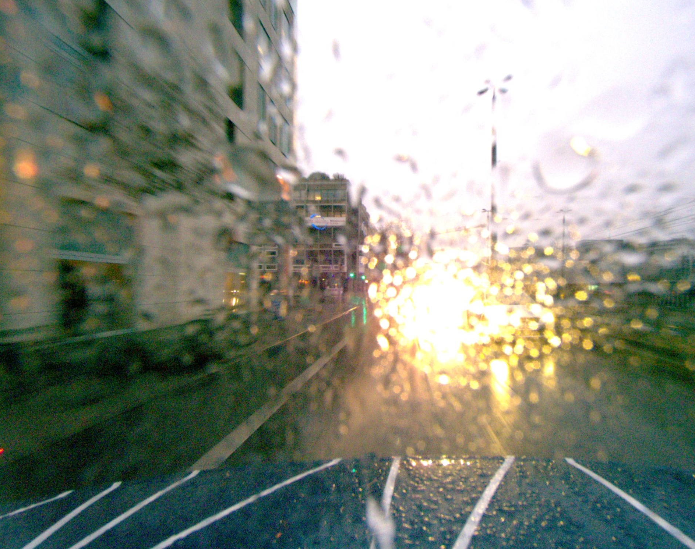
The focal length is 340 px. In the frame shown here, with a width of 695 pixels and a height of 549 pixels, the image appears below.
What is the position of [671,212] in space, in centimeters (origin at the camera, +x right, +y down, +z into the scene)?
(1513, -292, 1360)

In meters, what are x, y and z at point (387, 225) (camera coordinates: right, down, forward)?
(8.61, -9.87, 67.77)

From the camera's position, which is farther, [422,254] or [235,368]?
[422,254]

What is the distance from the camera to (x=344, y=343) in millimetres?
9982

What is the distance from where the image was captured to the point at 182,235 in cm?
1324

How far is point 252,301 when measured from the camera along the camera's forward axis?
18618 millimetres

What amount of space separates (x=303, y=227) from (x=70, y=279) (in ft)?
169

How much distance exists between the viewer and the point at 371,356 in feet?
26.1

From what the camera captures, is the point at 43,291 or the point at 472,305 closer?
the point at 43,291

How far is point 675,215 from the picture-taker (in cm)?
1334

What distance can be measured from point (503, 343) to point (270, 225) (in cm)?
883

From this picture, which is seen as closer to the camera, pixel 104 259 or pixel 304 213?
pixel 104 259

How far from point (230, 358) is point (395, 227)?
66548 mm

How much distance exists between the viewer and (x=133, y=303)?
1116 cm

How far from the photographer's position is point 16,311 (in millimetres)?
8131

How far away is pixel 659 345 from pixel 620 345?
125cm

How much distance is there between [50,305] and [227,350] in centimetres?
396

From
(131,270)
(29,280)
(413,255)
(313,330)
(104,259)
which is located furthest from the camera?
(413,255)

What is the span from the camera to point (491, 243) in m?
20.9

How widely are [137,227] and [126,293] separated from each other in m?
2.00

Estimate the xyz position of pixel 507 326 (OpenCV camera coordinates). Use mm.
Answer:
(4541, 1447, 8817)

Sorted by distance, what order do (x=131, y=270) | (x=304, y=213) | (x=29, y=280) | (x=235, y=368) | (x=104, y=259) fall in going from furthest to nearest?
(x=304, y=213), (x=131, y=270), (x=104, y=259), (x=29, y=280), (x=235, y=368)

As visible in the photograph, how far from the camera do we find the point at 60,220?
361 inches
